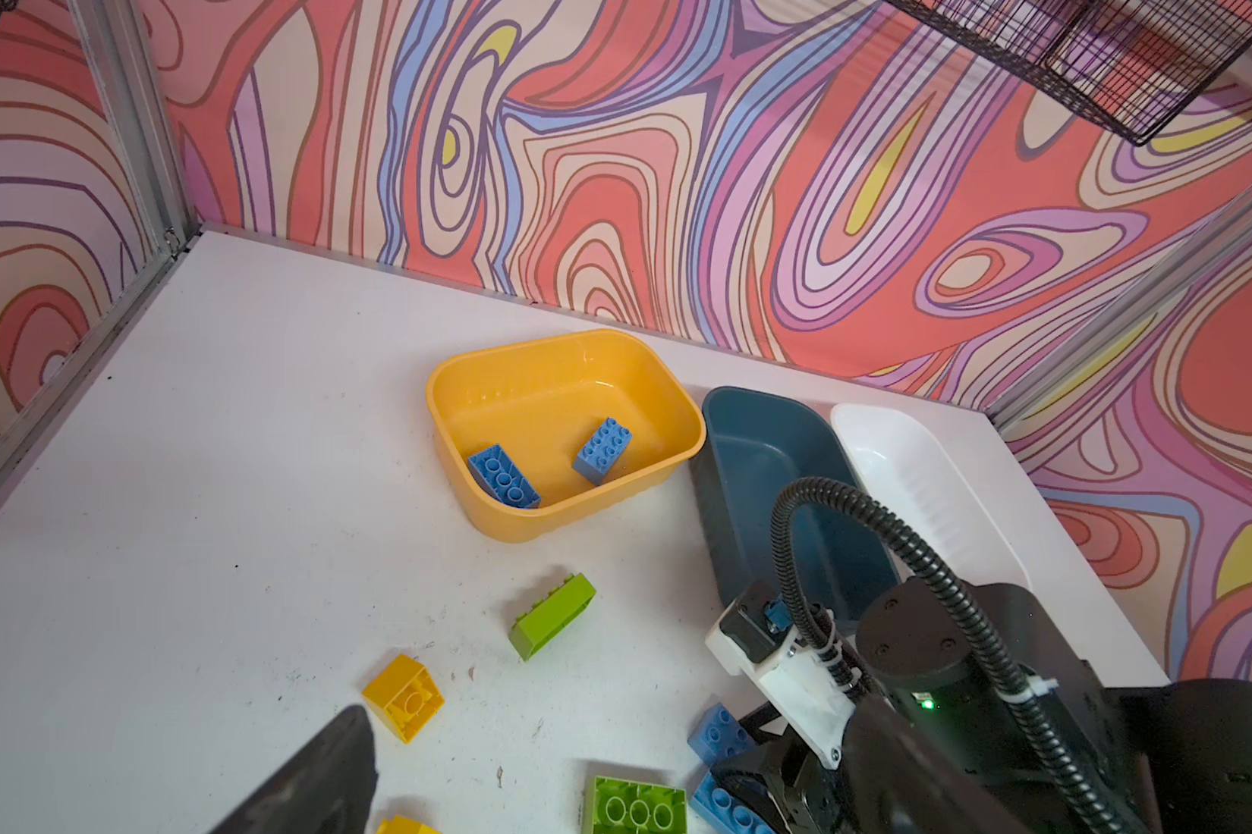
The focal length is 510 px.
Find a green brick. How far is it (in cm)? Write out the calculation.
Pixel: (564, 604)
Edges: (514, 646), (588, 582)
Apparent span = √((588 − 514)² + (646 − 582)²) = 98 px
Real span ≈ 6.9 cm
Depth = focal length × real span / apparent span = 510 × 6.9 / 98 = 35.9 cm
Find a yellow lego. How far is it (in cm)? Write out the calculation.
Pixel: (407, 699)
Edges: (381, 672), (429, 720)
Apparent span = √((429 − 381)² + (720 − 672)²) = 68 px
Real span ≈ 4.2 cm
Depth = focal length × real span / apparent span = 510 × 4.2 / 68 = 31.5 cm
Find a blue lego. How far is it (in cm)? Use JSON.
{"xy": [604, 449], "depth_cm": 49.2}
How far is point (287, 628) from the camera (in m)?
0.339
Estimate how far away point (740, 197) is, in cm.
59.7
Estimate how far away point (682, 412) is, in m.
0.515
